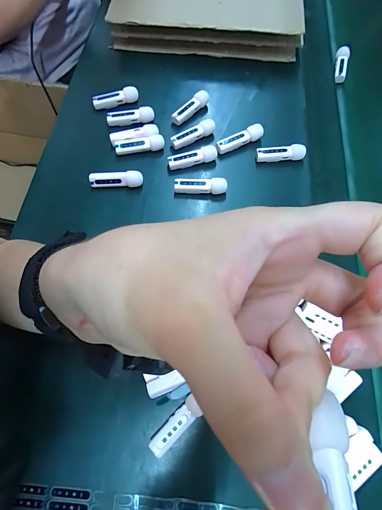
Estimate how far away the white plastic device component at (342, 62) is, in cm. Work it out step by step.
Edges: (345, 45), (337, 84)
True size ≈ 6.2 cm
Size in the image = √((345 − 337)² + (84 − 45)²) = 40 px
Focal length ≈ 270 px
Depth = focal length × true size / size in the image = 270 × 6.2 / 40 = 41.9 cm
